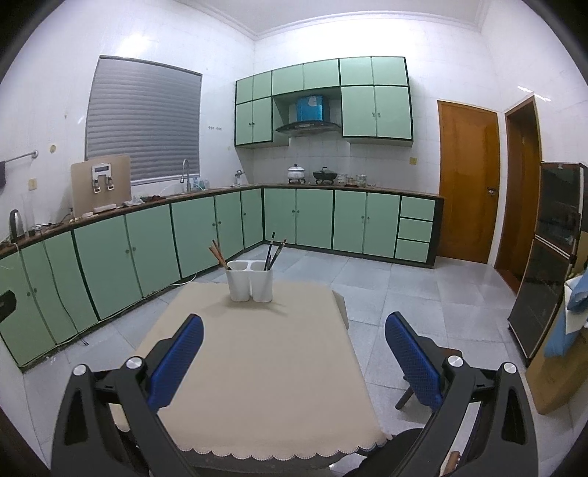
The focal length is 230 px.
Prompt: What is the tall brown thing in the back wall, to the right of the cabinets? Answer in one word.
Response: Door

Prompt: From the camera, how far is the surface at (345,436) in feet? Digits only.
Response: 0.9

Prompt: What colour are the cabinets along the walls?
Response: The cabinets are light green.

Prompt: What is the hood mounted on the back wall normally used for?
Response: It is normally used to draw away smoke and steam from cooking.

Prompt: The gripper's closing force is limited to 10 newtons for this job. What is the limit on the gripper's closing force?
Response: The closing force is limited to 10 newtons.

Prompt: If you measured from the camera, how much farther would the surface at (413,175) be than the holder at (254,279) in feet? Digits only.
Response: 5.6

